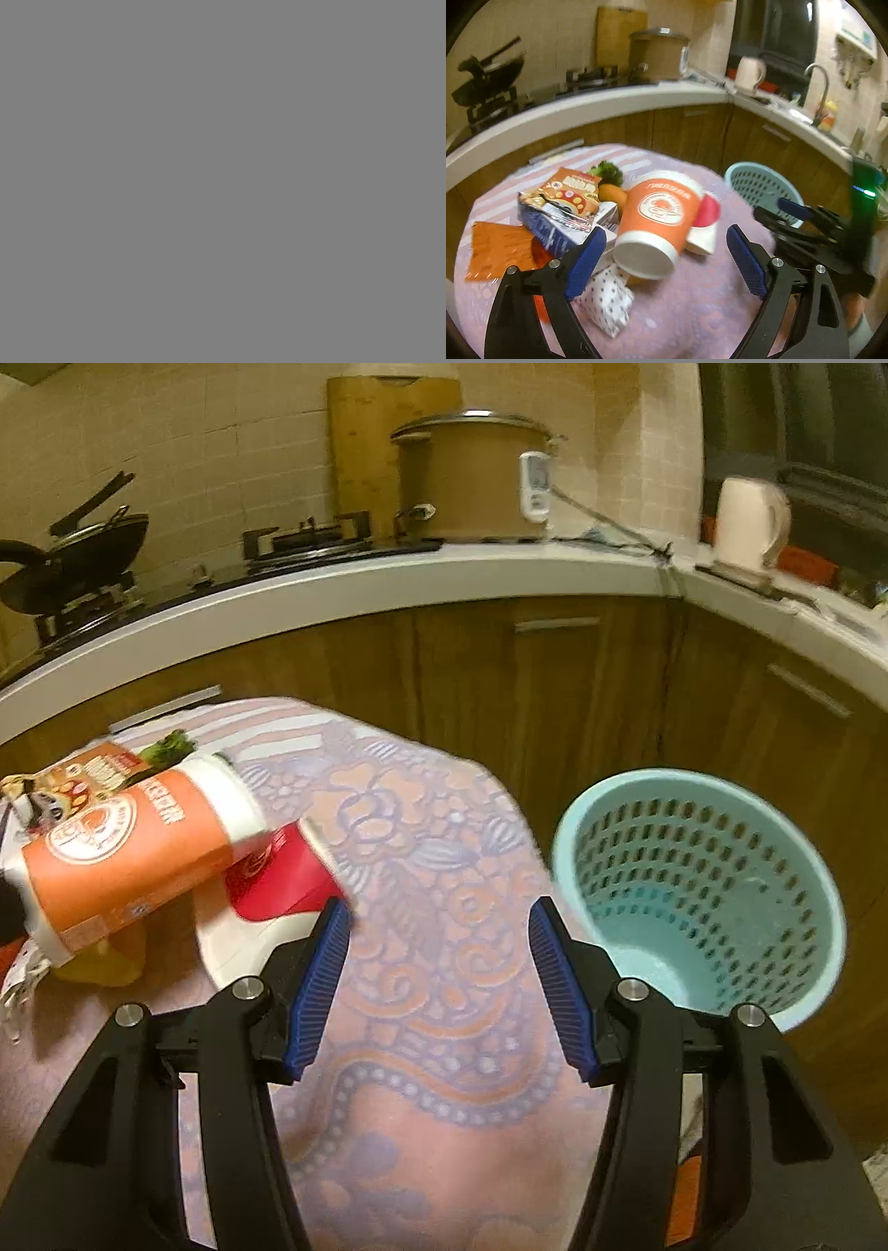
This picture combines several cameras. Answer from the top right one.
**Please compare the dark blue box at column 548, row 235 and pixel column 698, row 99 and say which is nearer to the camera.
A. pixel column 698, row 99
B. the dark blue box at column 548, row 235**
B. the dark blue box at column 548, row 235

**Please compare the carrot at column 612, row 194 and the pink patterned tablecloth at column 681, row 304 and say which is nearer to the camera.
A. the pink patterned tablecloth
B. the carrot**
A. the pink patterned tablecloth

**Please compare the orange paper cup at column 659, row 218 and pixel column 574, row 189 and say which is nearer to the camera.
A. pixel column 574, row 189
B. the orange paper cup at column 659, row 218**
B. the orange paper cup at column 659, row 218

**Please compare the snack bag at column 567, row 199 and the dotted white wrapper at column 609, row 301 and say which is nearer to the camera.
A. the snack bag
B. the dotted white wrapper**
B. the dotted white wrapper

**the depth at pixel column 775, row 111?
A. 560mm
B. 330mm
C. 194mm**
A. 560mm

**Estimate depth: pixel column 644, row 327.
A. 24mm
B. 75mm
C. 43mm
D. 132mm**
D. 132mm

